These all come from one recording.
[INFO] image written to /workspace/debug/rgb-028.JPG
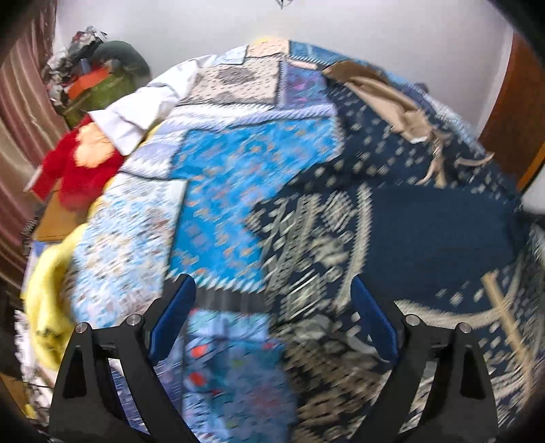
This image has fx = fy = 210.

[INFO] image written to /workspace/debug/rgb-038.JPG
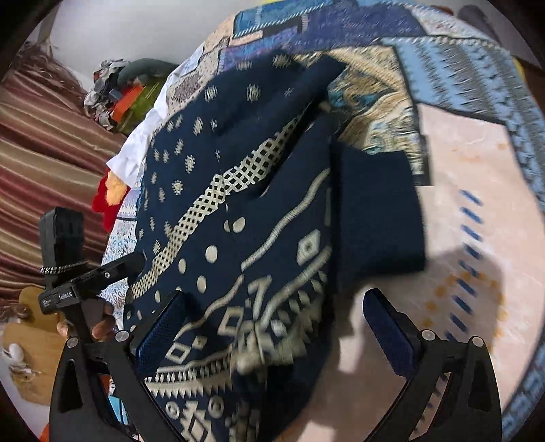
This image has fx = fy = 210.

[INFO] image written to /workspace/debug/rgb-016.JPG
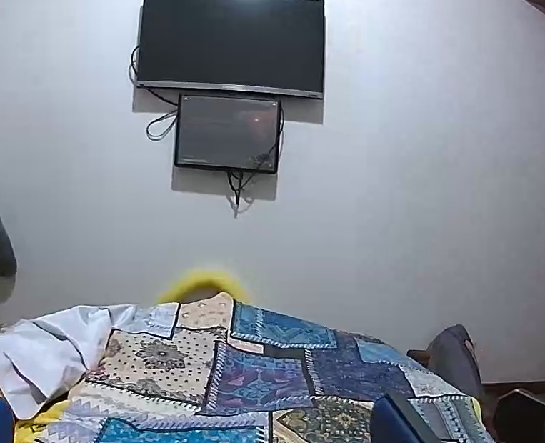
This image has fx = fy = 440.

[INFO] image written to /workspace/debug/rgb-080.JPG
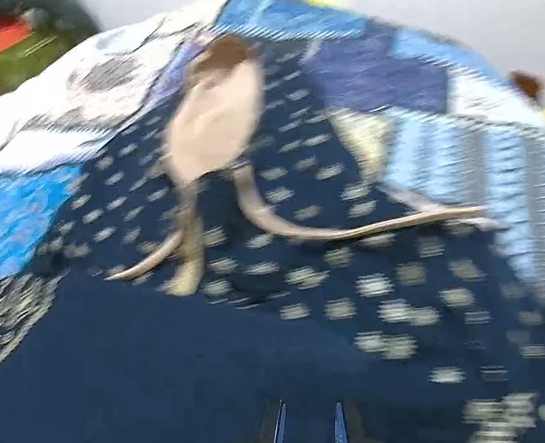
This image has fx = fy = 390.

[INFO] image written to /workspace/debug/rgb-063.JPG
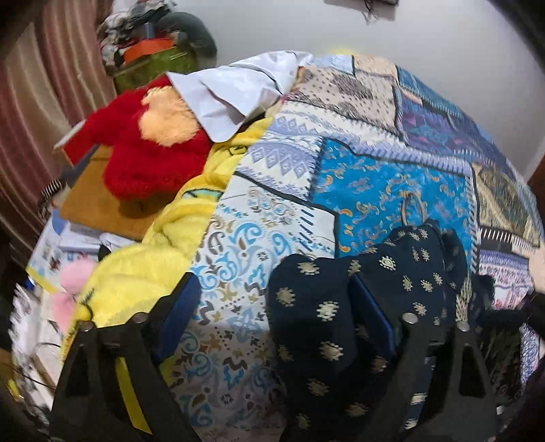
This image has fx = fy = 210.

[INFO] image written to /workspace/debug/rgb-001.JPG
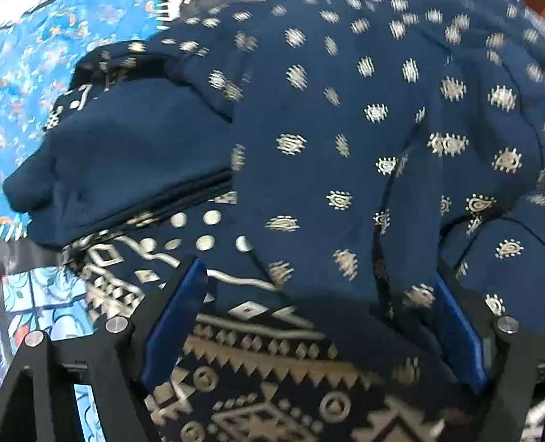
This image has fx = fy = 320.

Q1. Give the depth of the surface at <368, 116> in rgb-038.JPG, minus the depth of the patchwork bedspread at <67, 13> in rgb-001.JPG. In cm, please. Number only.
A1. -9.8

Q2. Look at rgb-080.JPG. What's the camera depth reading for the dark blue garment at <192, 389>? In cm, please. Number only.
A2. 18.5

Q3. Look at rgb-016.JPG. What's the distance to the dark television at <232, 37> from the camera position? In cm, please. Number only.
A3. 167.2

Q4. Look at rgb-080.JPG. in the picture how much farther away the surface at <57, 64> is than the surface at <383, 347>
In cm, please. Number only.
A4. 57.7

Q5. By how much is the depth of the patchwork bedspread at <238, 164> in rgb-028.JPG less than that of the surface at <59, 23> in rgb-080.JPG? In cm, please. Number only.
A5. 106.3

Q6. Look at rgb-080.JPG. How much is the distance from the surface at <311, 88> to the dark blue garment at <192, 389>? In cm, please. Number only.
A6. 27.3

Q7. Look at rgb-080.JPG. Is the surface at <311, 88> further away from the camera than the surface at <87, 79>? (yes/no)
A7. no

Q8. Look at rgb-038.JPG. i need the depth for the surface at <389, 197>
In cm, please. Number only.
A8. 10.6

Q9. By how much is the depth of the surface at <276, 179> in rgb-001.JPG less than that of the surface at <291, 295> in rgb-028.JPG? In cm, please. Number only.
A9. 5.4

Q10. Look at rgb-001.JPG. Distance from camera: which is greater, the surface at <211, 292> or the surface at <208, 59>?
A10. surface at <208, 59>

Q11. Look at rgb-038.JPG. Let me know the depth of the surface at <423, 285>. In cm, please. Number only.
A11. 8.9

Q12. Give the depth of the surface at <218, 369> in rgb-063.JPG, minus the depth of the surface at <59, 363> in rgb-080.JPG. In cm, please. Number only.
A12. -12.4

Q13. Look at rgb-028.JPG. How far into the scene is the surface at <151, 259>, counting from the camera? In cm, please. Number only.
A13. 20.3

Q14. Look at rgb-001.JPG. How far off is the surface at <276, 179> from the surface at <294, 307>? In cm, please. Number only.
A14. 5.5

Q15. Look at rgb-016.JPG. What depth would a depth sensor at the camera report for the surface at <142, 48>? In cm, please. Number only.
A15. 163.7

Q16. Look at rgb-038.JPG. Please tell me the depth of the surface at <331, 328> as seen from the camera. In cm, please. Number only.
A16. 11.1

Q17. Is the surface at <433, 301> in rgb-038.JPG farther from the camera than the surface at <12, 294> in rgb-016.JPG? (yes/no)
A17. no

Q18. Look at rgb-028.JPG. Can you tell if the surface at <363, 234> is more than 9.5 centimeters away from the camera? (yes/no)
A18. yes

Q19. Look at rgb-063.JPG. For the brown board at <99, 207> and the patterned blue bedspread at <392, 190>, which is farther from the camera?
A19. brown board

